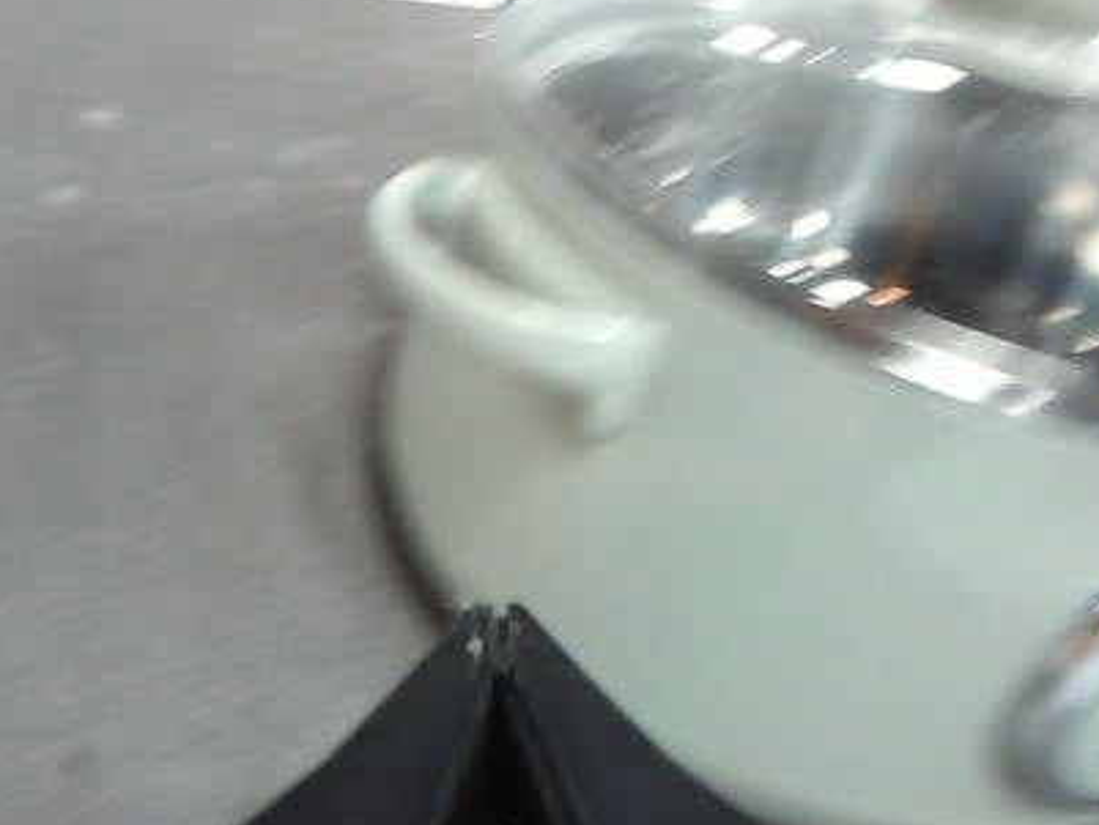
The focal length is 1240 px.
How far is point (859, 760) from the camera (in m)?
0.263
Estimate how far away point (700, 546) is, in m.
0.252
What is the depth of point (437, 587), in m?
0.344
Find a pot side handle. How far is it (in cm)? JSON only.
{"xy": [593, 354], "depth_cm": 23.7}
